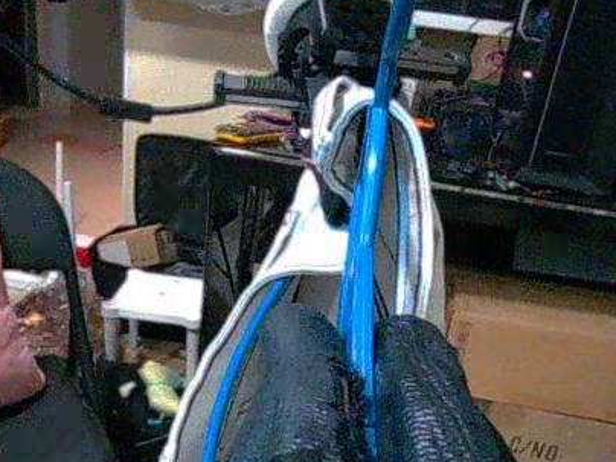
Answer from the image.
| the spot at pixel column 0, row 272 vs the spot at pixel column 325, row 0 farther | The spot at pixel column 0, row 272 |
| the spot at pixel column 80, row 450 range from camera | 0.821 metres |
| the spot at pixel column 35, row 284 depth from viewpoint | 1.312 metres |
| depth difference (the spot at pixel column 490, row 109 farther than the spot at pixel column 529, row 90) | 0.222 metres |
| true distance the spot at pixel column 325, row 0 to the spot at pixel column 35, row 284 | 1.182 metres |
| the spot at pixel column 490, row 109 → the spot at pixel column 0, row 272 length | 1.024 metres |
